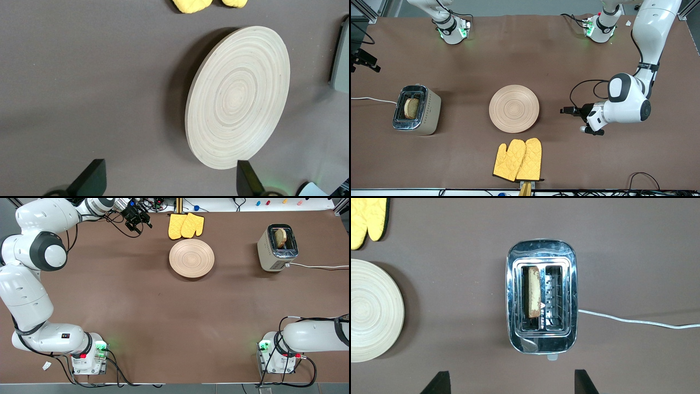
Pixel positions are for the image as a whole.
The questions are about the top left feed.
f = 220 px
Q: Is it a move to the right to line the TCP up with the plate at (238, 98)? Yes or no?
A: Yes
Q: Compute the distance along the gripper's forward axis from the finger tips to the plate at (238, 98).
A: 0.309 m
